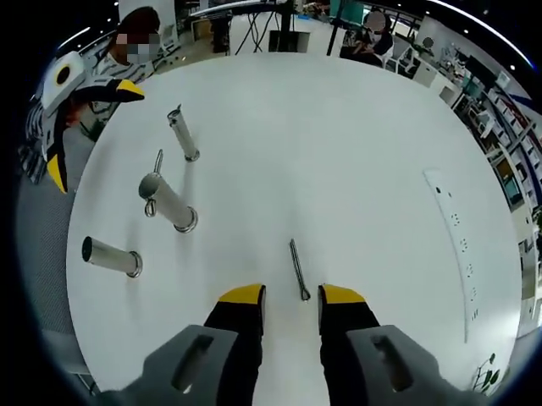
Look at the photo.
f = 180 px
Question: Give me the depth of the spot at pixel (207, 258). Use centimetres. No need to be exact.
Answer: 14 centimetres, roughly.

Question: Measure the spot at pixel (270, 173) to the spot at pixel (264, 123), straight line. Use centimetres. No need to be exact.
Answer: Roughly 8 centimetres in a straight line.

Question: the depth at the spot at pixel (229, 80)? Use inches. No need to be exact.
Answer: Close to 10 inches.

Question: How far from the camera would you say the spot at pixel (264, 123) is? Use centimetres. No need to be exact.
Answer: Estimated at 21 centimetres.

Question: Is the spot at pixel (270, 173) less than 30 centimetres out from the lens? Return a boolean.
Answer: true

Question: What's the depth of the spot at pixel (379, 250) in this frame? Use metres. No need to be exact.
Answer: 0.15 metres from the camera.

